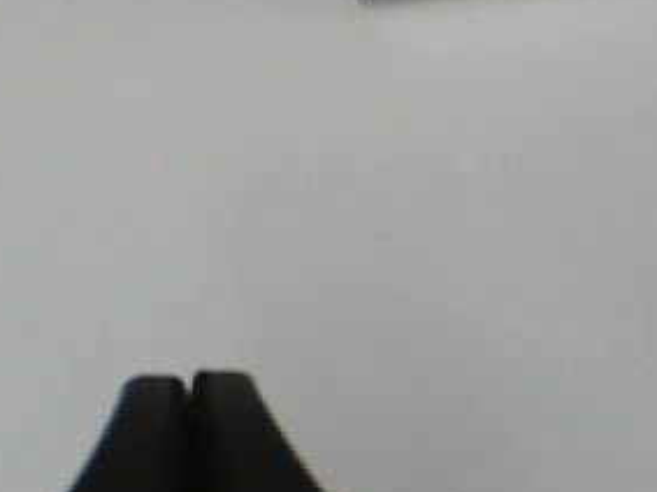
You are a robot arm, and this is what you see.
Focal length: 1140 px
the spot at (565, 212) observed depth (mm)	463
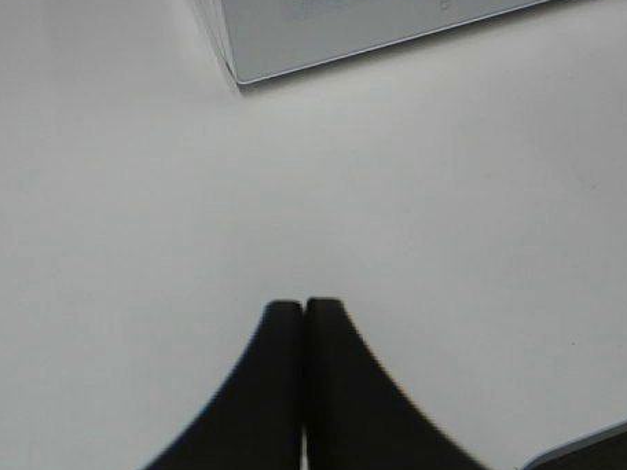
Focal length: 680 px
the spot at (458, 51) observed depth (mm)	532
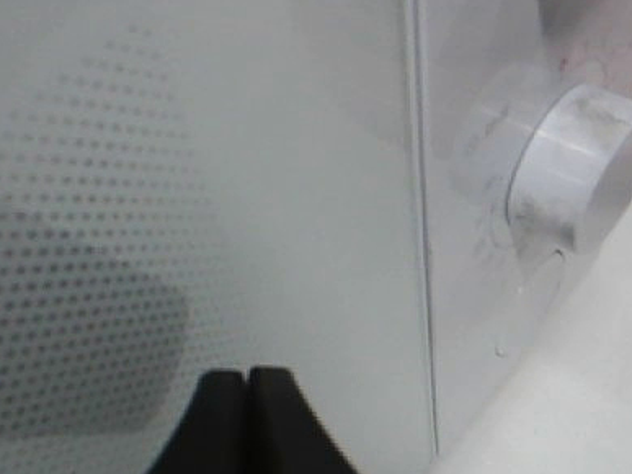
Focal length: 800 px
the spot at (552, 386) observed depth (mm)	277
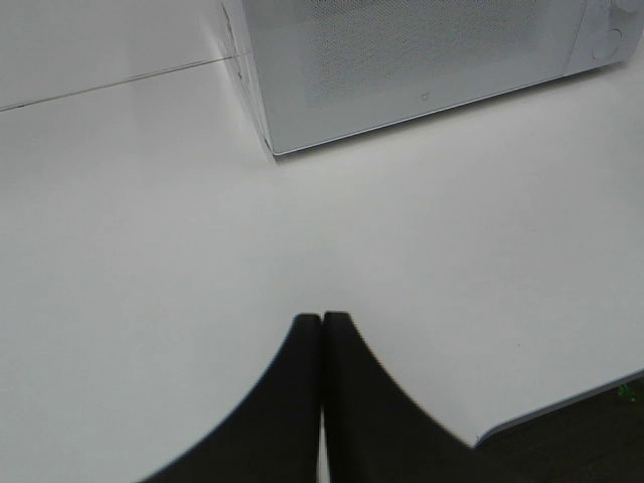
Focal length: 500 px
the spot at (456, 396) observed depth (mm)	350
